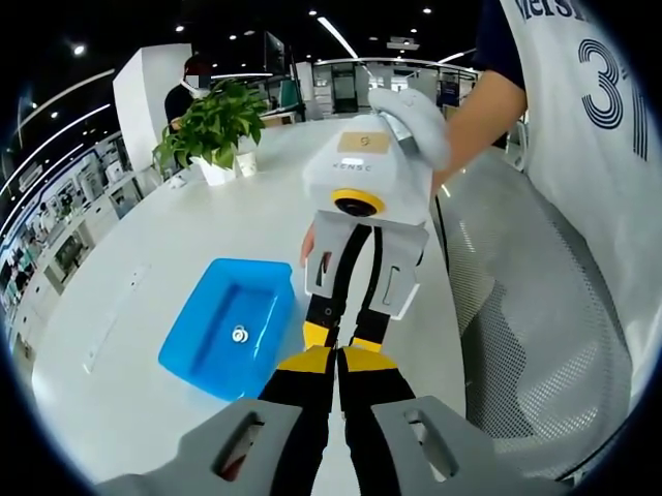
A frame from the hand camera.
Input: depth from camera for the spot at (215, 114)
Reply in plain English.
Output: The spot at (215, 114) has a depth from the camera of 17.5 in.
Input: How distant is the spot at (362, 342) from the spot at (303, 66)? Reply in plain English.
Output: From the spot at (303, 66) to the spot at (362, 342) it is 258.6 in.
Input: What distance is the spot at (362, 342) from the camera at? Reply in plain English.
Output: Seen from the camera, the spot at (362, 342) lies at a depth of 5.6 in.
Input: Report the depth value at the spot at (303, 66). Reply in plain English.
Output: In camera coordinates, the spot at (303, 66) has a depth of 169.7 in.
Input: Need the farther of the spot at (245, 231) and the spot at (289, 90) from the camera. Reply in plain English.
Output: Given the spot at (245, 231) and the spot at (289, 90), the farther one from the lens is the spot at (289, 90).
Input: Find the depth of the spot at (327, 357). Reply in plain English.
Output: Along the camera's viewing axis, the spot at (327, 357) is 4.1 in out.
